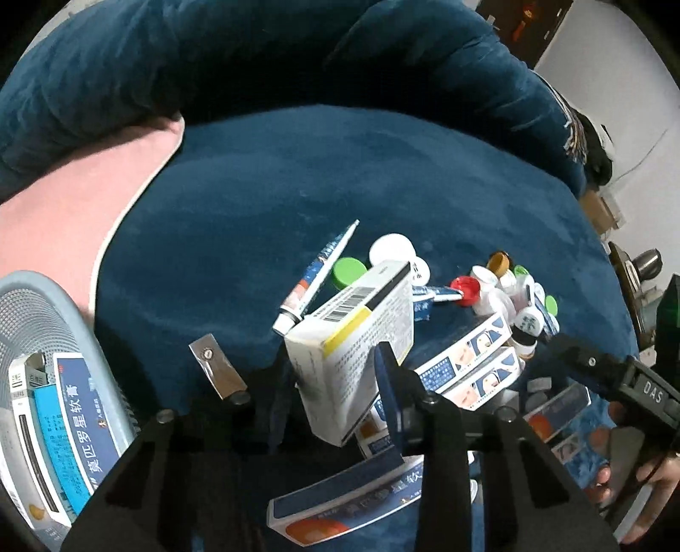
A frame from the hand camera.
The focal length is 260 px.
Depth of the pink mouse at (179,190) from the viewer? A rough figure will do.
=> not found
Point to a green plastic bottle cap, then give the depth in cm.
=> (349,272), 21 centimeters
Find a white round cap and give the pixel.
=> (391,251)
